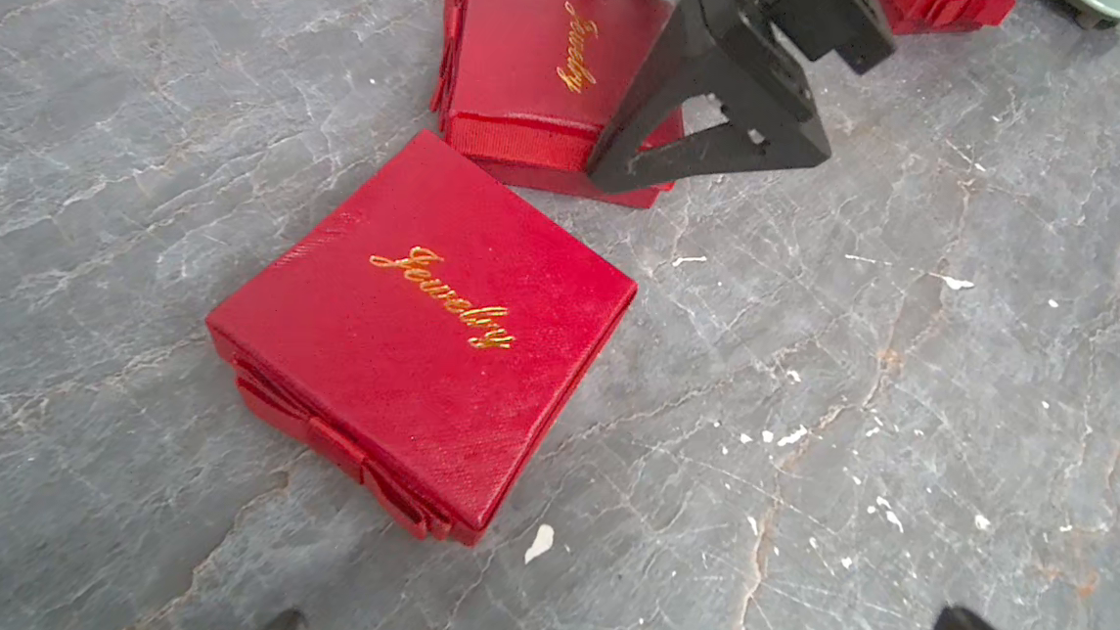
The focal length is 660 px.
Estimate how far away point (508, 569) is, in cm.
18.9
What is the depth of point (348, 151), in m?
0.241
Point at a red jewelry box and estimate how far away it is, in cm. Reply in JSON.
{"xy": [415, 338], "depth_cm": 17.6}
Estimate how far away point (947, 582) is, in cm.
22.8
